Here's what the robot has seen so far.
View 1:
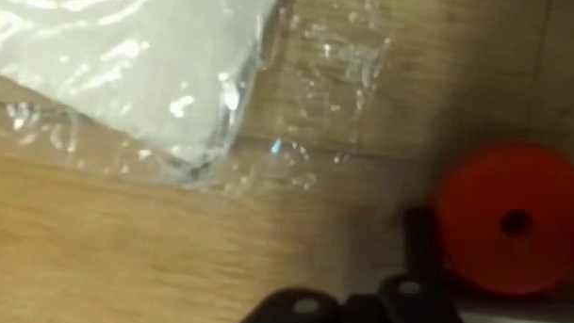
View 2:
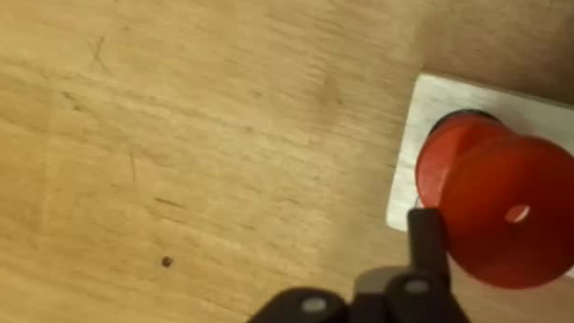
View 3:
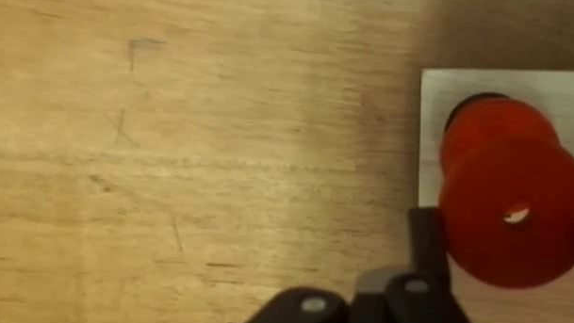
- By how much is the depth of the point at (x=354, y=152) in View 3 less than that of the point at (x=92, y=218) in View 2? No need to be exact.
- 4 cm
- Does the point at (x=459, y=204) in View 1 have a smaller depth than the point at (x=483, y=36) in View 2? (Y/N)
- Y
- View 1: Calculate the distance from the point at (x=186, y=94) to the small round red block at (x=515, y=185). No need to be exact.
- 8 cm
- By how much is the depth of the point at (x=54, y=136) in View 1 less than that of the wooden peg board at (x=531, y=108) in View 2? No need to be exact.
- 3 cm
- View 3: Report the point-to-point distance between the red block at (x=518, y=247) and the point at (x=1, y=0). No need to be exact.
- 19 cm
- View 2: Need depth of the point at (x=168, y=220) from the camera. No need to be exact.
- 27 cm
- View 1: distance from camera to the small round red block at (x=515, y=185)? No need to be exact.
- 15 cm
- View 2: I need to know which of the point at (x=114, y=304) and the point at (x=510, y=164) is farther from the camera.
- the point at (x=114, y=304)
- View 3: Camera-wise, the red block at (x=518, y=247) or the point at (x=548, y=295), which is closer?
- the red block at (x=518, y=247)
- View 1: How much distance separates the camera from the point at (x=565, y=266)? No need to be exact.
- 15 cm
